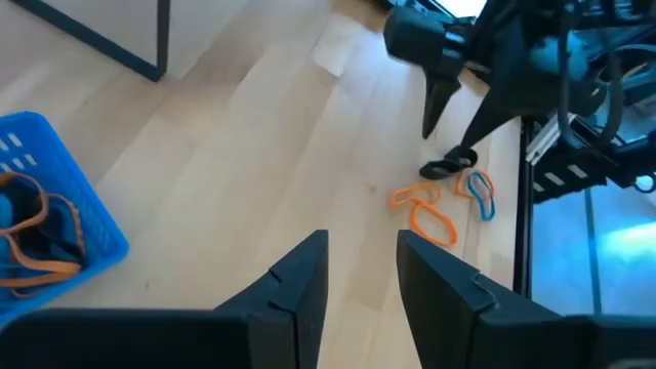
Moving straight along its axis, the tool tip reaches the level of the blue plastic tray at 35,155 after 13.1 centimetres.
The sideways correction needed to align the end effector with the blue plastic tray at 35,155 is 22.2 centimetres left.
